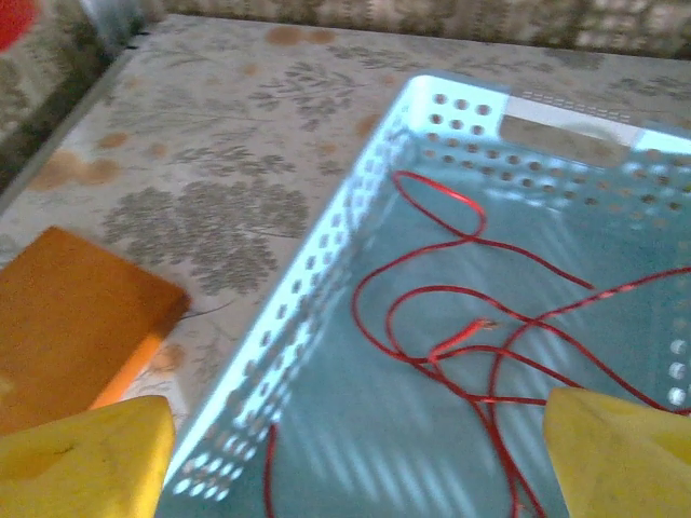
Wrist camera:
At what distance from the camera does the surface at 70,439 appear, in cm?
7.2 cm.
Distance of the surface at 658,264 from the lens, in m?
0.284 m.
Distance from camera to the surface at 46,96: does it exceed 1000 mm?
No.
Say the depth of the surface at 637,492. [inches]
2.5 in.
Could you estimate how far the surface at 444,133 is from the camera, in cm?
30.0 cm.
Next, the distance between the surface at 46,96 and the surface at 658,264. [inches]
22.7 in.
